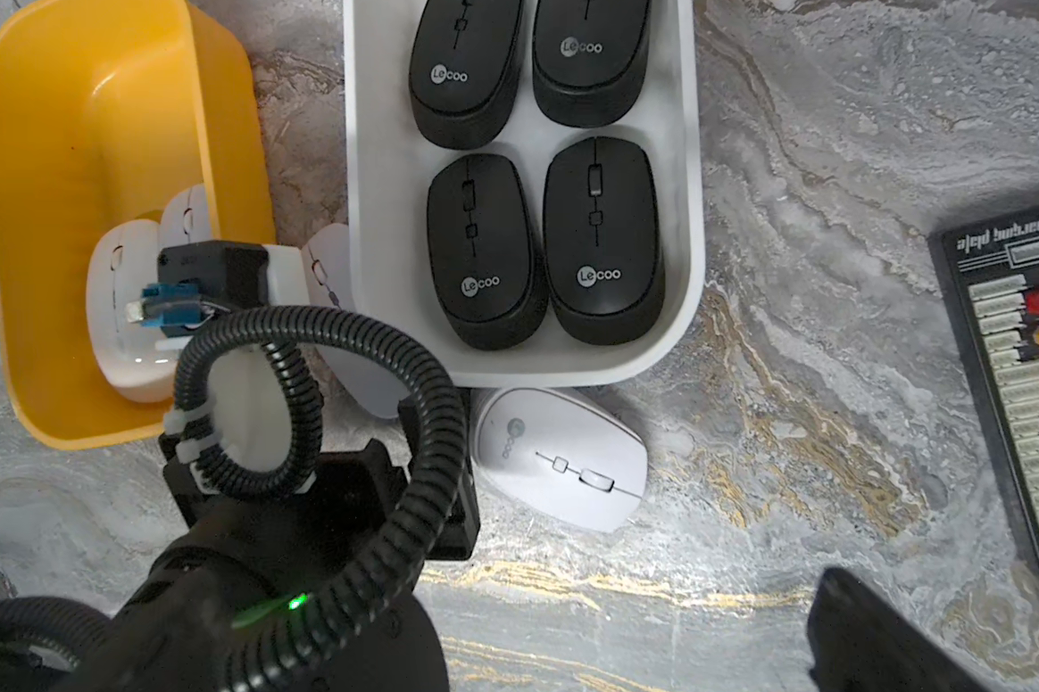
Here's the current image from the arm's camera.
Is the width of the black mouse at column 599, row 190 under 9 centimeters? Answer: yes
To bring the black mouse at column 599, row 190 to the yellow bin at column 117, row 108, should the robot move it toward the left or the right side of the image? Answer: left
